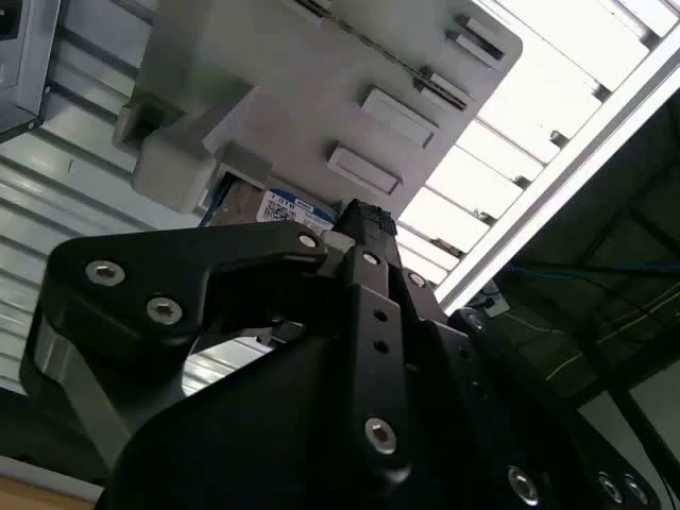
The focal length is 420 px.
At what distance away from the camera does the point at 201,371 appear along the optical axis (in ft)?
1.489

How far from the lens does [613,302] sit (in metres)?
1.336

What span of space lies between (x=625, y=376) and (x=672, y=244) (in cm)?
57.4

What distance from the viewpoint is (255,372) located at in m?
0.073

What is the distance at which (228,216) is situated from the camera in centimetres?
24.7

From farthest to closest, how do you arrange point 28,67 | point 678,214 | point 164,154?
point 678,214, point 28,67, point 164,154

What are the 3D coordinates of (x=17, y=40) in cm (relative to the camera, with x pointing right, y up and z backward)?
(-20.1, 13.3, -26.2)

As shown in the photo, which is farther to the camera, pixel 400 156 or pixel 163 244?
pixel 400 156

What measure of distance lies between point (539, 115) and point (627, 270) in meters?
0.998

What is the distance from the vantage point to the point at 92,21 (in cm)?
27.5

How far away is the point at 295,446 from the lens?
0.063 meters

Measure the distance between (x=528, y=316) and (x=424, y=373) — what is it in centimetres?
146.5

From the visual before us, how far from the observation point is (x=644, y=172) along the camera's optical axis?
44.12 inches

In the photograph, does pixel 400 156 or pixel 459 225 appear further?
pixel 459 225

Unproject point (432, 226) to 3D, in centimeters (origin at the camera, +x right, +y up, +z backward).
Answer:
(7.9, 2.2, -35.3)

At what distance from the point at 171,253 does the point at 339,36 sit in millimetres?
234

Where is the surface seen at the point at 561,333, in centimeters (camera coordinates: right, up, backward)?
(76.9, -27.6, -144.1)

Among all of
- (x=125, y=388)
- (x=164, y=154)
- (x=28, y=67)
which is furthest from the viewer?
(x=28, y=67)

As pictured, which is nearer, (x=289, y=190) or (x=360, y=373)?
(x=360, y=373)

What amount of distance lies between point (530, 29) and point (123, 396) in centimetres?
31.2

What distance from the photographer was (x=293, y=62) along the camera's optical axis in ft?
0.915

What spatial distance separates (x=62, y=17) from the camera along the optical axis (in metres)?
0.274

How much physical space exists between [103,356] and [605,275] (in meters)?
1.462
